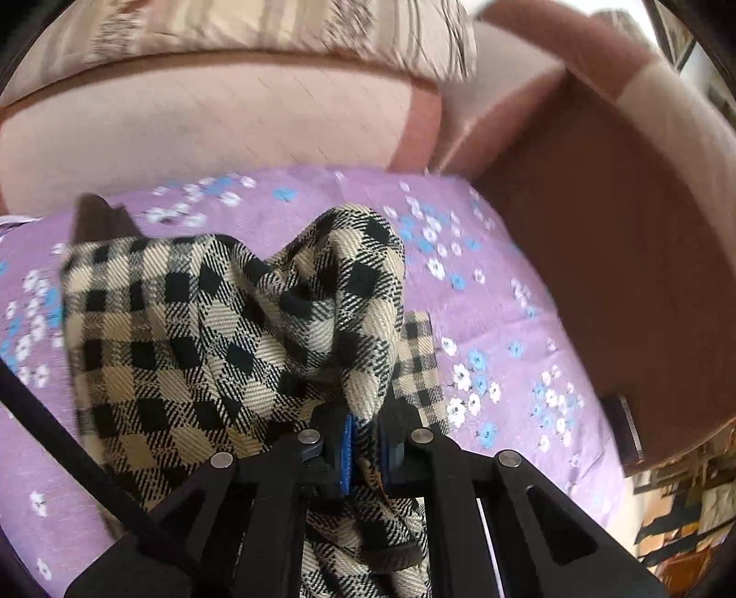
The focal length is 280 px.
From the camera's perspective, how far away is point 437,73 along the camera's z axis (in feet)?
1.053

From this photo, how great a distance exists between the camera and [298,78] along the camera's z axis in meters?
0.257

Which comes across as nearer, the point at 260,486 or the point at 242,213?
the point at 260,486

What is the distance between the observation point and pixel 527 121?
415mm

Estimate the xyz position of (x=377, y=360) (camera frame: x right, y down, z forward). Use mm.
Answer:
(4, 20, 104)

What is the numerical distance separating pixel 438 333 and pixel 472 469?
0.201 m

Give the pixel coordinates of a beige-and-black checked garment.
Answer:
(193, 331)

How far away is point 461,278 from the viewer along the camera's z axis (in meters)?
0.315

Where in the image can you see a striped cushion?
(258, 23)

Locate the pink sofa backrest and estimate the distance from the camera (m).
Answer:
(207,129), 0.248 m

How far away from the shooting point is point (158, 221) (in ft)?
0.673

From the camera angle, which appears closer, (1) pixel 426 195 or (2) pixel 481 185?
(1) pixel 426 195

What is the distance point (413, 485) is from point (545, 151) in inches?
25.12

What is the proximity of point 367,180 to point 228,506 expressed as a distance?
0.374 meters

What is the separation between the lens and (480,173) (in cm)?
53.0

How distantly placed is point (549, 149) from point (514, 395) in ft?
1.658

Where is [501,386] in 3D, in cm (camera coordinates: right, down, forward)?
(13.9, 8.0, 25.9)

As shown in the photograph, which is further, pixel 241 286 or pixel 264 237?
pixel 264 237

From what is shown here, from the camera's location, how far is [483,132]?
0.438 meters

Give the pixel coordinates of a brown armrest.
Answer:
(612,275)

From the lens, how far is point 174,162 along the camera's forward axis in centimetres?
25.1
